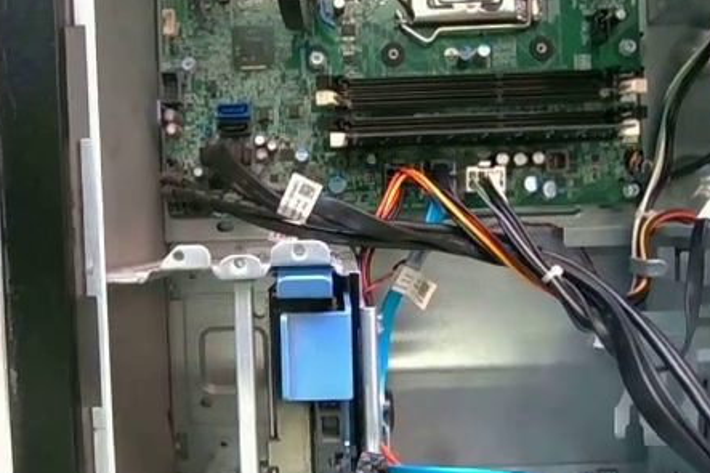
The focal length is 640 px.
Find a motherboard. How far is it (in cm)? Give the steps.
Pixel: (377, 15)
Edge pixels: (161, 32), (640, 32)
Size in the image = 640 - 161 = 479 px
Real size ≈ 24.4 cm
Distance = focal length × real size / size in the image = 640 × 24.4 / 479 = 32.6 cm
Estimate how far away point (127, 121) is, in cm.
27.3
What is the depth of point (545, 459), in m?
0.347
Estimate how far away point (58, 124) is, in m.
0.172
